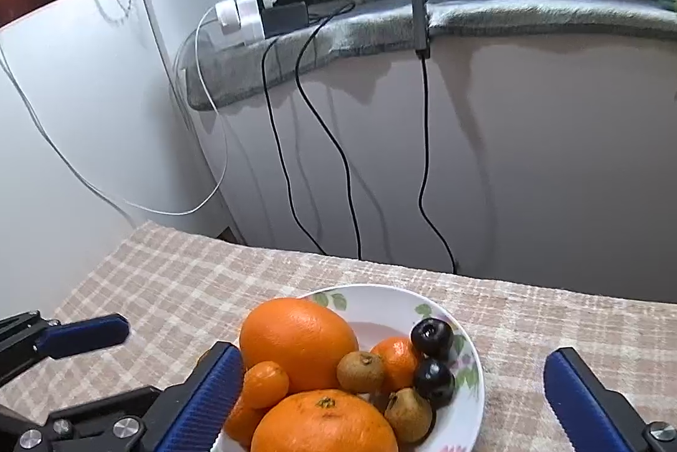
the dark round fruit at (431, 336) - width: 0.024 metres
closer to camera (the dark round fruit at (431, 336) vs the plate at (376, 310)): the dark round fruit
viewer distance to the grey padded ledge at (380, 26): 0.369 metres
